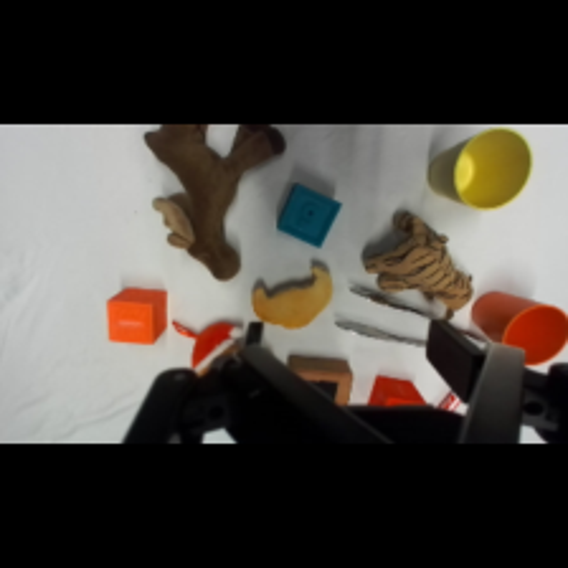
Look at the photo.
[request] Tell me how far into the scene the white tabletop at column 64, row 254 sits, measured from the camera. Measure in centimetres. Tell me briefly.
[reply] The depth is 40.6 cm.
[request] Please estimate how far pixel column 133, row 262 lies from the white tabletop at column 64, row 254. Measure in centimetres. Tell me briefly.
[reply] 8.9 cm or so.
[request] Between pixel column 310, row 214 and pixel column 29, row 325, which is at greater depth? Tell me briefly.
[reply] It would be pixel column 29, row 325.
[request] What distance is there between pixel column 29, row 325 and pixel column 414, row 204 in centimetres? Tell me briefly.
[reply] Straight line: 55.5 cm.
[request] Camera-to-pixel column 528, row 199 range in centimetres? Tell me briefly.
[reply] Around 39.8 cm.
[request] Tell me the distance between the camera and pixel column 308, row 138. Measure in centimetres. Tell me briefly.
[reply] It's roughly 37.2 cm from the lens.
[request] How far does pixel column 414, row 204 lie from the point of view of this shot in centimetres? Tell me briefly.
[reply] Roughly 39.8 cm from the viewpoint.
